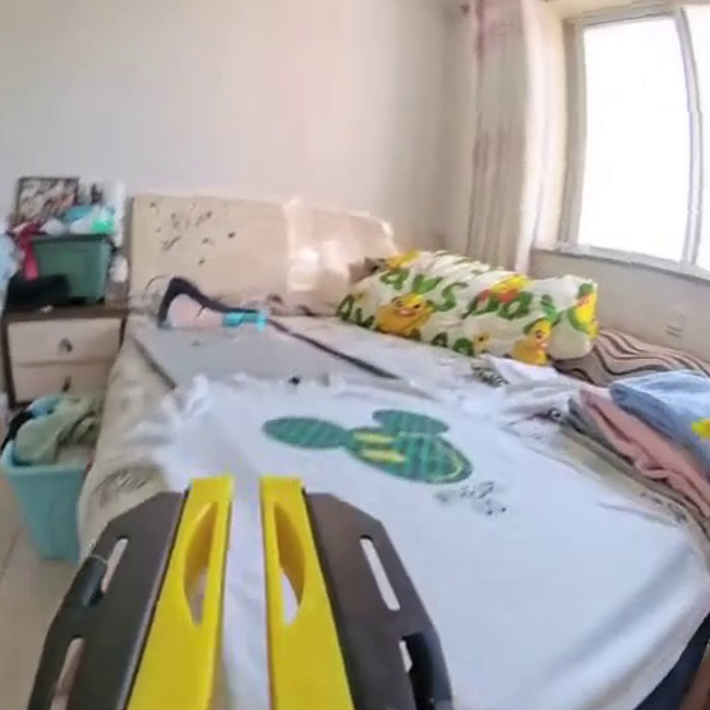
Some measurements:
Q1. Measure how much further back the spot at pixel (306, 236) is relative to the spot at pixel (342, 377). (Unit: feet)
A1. 6 feet

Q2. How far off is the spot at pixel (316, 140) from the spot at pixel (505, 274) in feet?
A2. 5 feet

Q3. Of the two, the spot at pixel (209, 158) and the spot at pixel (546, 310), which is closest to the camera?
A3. The spot at pixel (546, 310)

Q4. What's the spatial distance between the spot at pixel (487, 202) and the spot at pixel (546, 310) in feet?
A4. 4 feet

